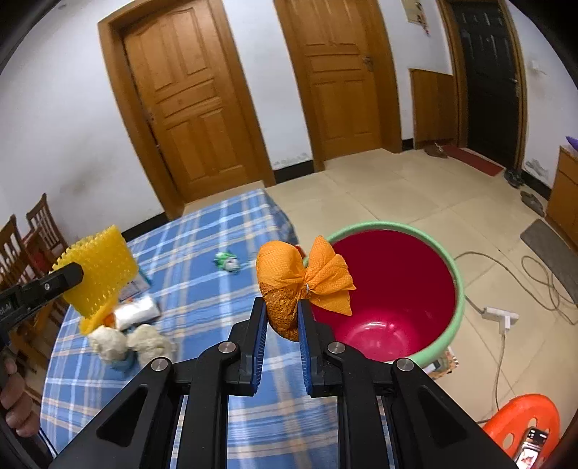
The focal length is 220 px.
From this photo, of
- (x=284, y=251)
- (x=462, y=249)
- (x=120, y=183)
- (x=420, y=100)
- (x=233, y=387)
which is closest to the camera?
(x=233, y=387)

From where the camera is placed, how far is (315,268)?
0.134 meters

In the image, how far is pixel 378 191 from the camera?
1.415 metres

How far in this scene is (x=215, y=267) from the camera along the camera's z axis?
1.066 feet

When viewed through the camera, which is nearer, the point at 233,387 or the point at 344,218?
the point at 233,387

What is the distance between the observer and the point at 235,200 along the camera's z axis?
48.9 cm

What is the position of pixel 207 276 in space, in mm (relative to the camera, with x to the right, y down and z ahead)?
(-112, 44, 314)

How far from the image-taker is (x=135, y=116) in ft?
3.998

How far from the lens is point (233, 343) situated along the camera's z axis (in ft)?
0.256

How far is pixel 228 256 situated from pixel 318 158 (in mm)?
1709

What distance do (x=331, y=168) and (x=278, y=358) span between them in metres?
1.877

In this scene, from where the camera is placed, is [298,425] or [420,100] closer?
[298,425]

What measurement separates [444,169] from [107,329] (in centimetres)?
220.5

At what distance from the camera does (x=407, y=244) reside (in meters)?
0.319

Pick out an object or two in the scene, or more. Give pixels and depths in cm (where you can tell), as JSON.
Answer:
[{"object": "small green toy", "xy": [227, 262], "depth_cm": 30.4}, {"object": "clear plastic bag", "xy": [139, 311]}, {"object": "bin", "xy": [456, 289], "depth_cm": 21.8}]

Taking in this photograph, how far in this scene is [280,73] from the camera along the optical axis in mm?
1278

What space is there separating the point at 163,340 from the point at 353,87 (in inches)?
88.85

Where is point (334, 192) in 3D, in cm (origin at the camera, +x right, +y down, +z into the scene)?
(35.8, -39.2, 153.6)
